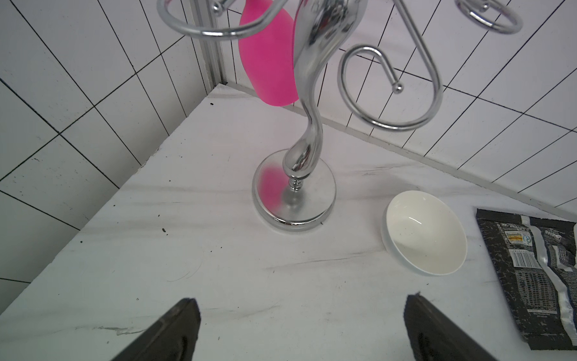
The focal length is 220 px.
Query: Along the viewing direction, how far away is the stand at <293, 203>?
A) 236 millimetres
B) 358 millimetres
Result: B)
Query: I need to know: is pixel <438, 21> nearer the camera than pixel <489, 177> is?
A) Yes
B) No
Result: A)
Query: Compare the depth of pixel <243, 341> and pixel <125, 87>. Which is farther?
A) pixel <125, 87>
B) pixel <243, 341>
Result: A)
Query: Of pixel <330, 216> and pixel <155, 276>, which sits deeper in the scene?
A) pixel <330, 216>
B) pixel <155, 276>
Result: A)
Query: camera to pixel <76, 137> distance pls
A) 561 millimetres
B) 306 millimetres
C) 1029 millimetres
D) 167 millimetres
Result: B)
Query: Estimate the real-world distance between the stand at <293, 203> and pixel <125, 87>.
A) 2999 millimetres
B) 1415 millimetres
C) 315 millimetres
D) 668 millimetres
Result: C)
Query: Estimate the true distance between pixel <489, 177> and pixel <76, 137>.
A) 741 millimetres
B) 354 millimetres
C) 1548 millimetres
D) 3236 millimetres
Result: A)
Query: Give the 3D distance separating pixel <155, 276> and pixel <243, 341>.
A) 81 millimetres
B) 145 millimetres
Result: B)
